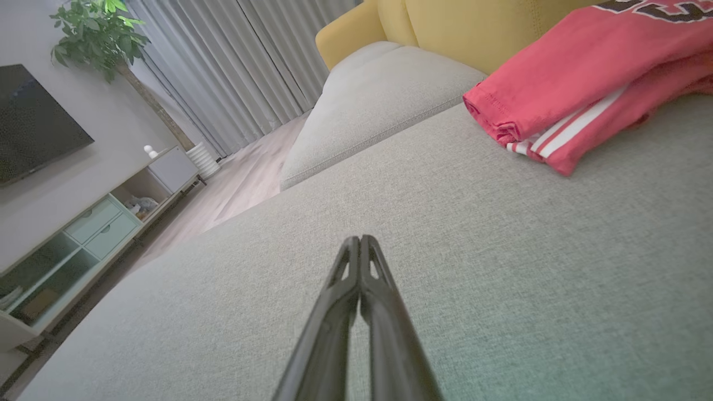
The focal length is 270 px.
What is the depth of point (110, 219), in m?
1.87
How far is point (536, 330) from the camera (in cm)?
13.3
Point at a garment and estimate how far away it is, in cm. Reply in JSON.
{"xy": [579, 83], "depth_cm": 19.5}
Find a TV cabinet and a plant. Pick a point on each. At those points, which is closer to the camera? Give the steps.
TV cabinet: pixel (84, 228), depth ≈ 169.5 cm
Plant: pixel (103, 33), depth ≈ 226.7 cm
Compare the depths: 169.5 < 226.7
Closer to the camera: TV cabinet
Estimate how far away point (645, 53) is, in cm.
17.5
